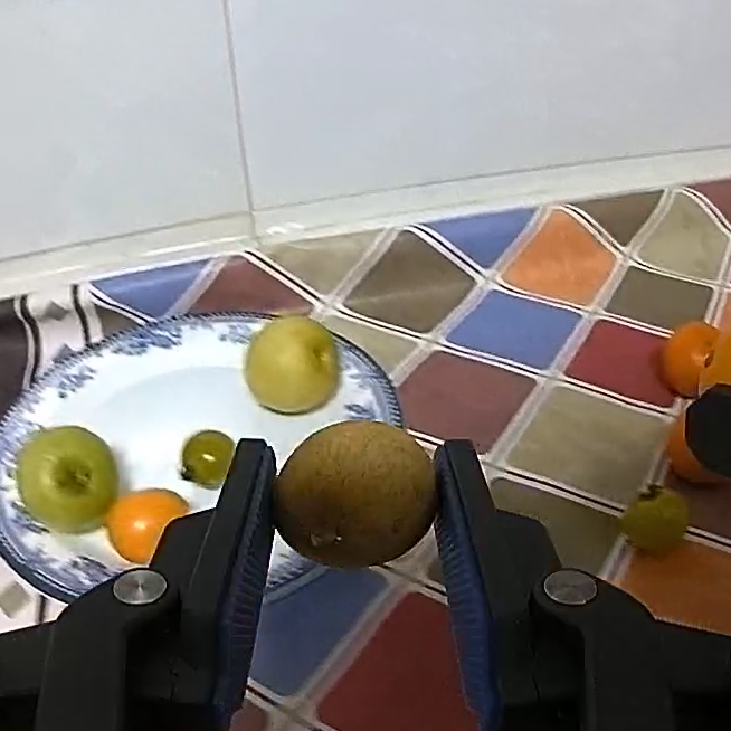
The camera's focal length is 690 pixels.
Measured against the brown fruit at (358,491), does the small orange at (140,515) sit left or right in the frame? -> left
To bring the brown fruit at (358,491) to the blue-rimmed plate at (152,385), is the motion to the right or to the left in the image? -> left
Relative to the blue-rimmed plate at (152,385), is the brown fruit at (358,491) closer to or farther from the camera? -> closer
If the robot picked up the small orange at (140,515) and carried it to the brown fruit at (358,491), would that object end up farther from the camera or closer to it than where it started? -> closer
